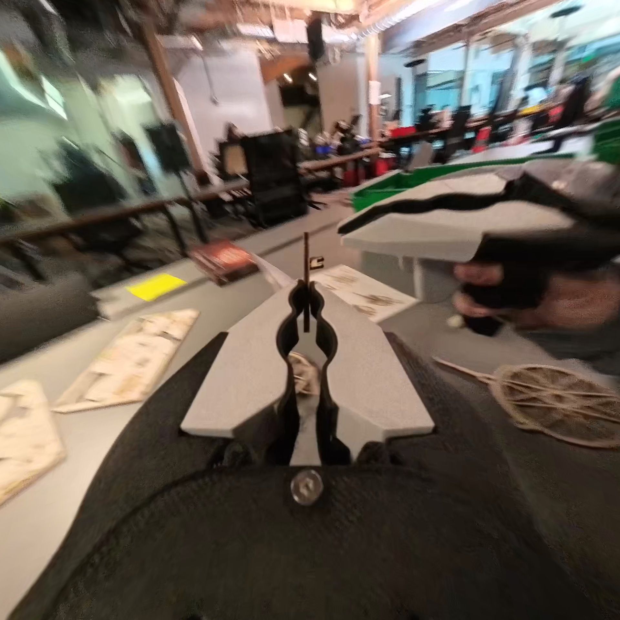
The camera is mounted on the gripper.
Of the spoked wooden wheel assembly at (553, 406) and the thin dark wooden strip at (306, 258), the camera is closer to the thin dark wooden strip.
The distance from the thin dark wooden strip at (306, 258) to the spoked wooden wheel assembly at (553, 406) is 0.6 feet.
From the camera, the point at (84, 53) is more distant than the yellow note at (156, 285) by 11.0 feet.
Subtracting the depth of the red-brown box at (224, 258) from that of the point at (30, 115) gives 11.5 feet.
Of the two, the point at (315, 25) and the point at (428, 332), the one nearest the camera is the point at (428, 332).
